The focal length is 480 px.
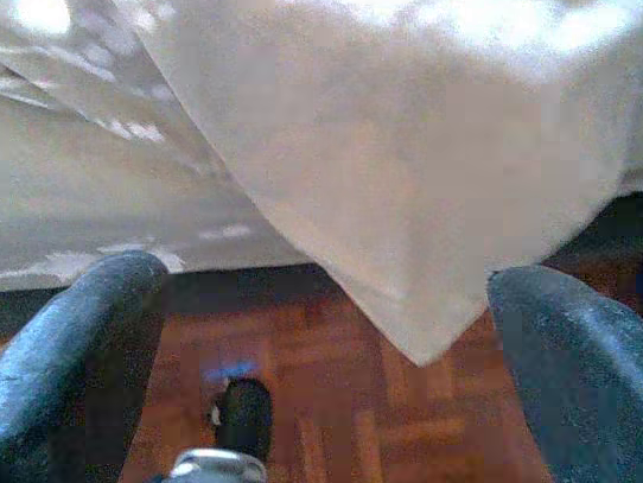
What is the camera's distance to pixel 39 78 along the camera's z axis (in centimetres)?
19.7

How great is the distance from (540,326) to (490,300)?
0.079ft

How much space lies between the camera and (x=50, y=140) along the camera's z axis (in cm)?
20.9

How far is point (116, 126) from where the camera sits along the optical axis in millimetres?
208

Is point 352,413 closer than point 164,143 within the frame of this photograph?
No

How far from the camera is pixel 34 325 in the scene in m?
0.07

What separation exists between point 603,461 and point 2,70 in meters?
0.24

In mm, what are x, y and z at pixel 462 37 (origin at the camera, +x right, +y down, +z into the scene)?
(41, -59, 137)

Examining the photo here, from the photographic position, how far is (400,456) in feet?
2.23

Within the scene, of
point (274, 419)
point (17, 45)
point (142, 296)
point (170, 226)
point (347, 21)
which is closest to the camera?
point (142, 296)

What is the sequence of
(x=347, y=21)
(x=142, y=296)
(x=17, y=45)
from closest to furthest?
(x=142, y=296) < (x=347, y=21) < (x=17, y=45)

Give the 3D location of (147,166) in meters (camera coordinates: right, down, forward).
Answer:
(-0.084, -0.036, 0.226)

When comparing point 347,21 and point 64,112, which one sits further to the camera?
point 64,112

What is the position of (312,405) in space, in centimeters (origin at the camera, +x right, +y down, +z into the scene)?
(-1.3, 23.5, 67.1)

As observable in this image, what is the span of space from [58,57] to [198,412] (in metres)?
0.57

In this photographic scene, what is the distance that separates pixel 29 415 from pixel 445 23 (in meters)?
0.14

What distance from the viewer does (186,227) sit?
279 millimetres

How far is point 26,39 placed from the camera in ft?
0.63

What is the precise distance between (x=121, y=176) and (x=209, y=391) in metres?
0.50

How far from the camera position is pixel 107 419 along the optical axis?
0.223ft

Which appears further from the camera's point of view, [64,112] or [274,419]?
[274,419]

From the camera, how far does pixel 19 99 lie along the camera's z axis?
0.20 m

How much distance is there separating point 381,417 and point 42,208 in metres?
0.56
